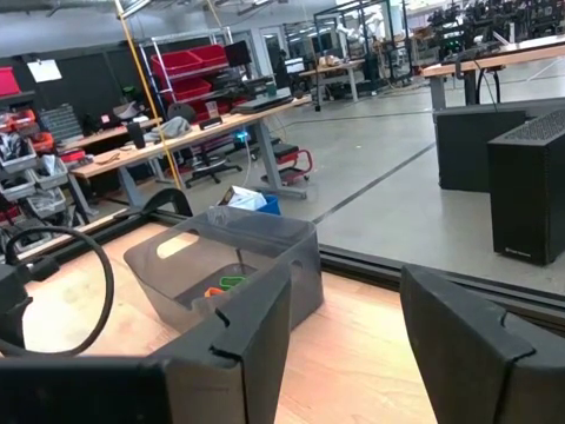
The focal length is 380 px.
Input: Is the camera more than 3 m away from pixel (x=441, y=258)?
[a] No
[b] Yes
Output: [a]
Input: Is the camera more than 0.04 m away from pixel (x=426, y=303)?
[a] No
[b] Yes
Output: [b]
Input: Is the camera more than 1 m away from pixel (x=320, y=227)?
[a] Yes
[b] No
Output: [a]
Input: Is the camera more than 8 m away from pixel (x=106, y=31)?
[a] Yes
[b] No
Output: [b]
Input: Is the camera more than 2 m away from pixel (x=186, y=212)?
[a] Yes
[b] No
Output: [b]
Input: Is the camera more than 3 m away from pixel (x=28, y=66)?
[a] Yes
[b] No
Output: [a]
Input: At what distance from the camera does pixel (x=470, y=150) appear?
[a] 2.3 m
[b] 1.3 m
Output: [a]
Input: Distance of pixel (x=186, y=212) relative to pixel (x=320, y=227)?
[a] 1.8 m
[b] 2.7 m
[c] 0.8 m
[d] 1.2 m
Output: [a]
